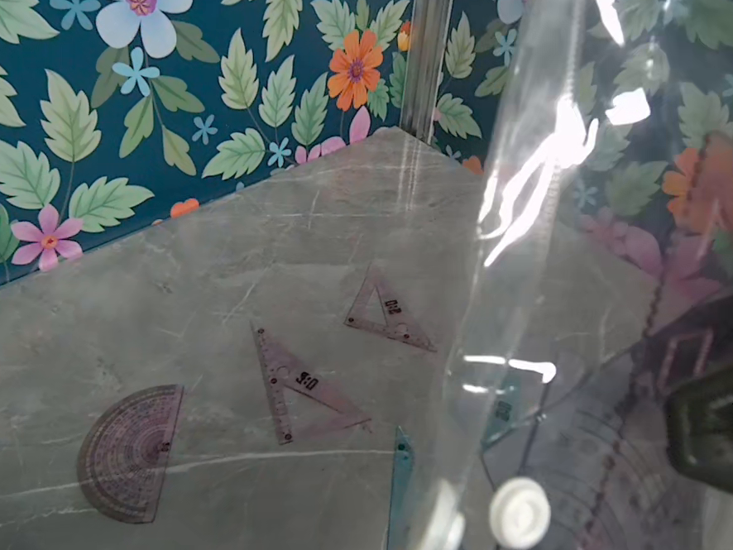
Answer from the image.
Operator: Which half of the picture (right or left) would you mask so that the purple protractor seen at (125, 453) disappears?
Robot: left
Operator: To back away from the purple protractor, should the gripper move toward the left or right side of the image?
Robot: right
